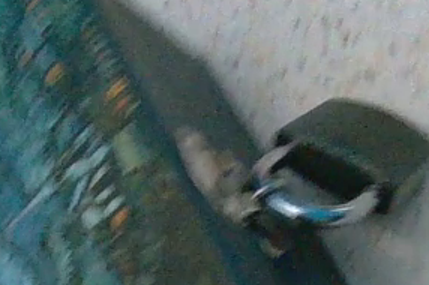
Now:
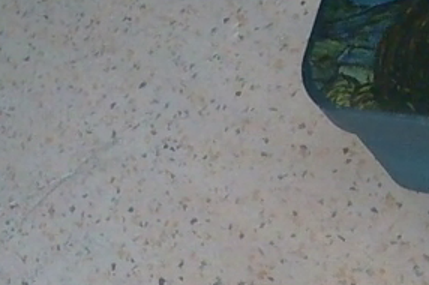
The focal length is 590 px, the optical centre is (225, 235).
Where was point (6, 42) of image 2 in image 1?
out of view
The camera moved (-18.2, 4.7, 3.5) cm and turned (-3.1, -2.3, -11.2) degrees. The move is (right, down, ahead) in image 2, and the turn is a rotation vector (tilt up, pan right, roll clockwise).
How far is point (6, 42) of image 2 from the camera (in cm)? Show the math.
In image 1: out of view, so can't triangulate
Depth by eye ≈ 34.2 cm
